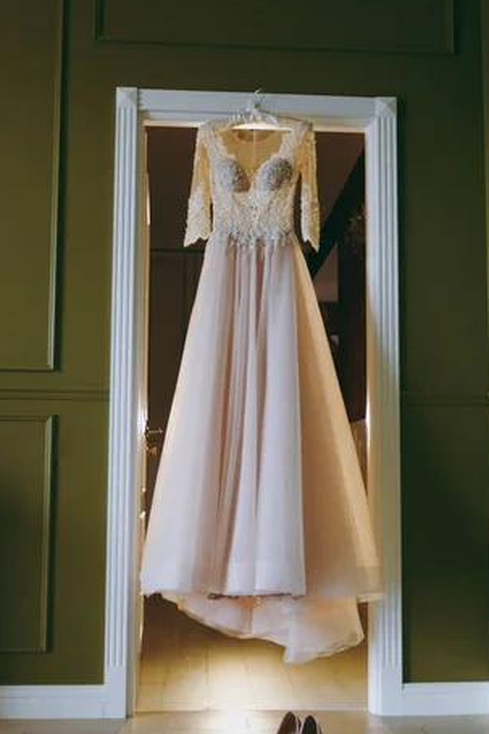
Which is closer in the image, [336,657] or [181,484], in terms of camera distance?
[181,484]

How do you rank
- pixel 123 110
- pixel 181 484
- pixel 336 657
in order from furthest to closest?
pixel 336 657 > pixel 123 110 > pixel 181 484

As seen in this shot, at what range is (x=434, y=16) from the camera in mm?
2636

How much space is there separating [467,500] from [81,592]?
1331 mm

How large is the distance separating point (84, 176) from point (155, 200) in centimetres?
260

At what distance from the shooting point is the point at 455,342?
249cm

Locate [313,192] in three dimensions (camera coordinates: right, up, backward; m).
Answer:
(0.23, 0.59, -2.45)

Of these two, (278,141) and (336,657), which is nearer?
(278,141)

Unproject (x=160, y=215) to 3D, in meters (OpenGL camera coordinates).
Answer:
(-0.61, 1.11, -5.29)

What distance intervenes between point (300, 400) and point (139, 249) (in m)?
0.79

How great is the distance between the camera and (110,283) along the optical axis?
244cm

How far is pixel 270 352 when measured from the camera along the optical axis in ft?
7.15

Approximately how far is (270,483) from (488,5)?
187 centimetres

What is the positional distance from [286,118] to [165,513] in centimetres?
137

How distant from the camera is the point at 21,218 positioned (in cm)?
245

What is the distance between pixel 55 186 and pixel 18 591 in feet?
4.46

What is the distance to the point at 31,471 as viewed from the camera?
7.68 feet

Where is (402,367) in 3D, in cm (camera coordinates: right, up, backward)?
(54, 0, -246)

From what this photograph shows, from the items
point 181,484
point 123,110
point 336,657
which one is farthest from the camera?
point 336,657

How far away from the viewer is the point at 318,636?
2.11m

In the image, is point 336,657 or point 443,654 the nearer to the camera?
point 443,654

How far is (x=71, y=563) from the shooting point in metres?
2.31

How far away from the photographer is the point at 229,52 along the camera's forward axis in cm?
257
